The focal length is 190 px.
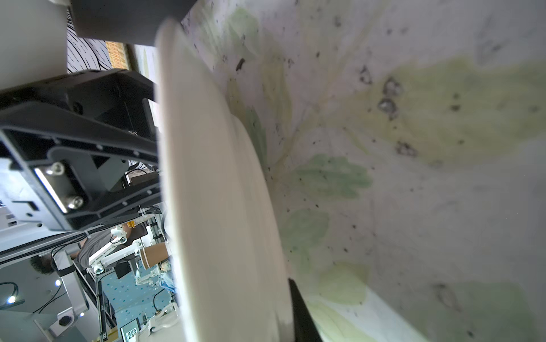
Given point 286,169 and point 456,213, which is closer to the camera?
point 456,213

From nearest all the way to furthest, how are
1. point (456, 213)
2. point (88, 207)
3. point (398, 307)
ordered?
point (456, 213) → point (398, 307) → point (88, 207)

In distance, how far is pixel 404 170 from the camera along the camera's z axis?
0.069m

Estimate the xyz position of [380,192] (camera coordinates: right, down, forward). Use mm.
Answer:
(46, 4, 78)

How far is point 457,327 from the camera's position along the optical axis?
69 mm

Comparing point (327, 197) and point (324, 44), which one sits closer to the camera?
point (324, 44)

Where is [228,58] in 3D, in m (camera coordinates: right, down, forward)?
(-0.027, -0.080, 0.132)

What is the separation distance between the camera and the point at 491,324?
61mm

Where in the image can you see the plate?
(218, 192)

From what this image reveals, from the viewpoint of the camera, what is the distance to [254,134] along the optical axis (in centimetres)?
13.3

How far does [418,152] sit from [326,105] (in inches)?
1.55

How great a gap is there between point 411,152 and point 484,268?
39 mm

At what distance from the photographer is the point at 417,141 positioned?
63mm

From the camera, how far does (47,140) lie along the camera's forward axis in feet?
0.307

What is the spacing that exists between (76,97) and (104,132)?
0.145 ft

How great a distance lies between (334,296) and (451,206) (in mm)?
80

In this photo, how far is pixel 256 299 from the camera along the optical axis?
70 mm

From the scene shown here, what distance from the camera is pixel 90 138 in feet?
0.307
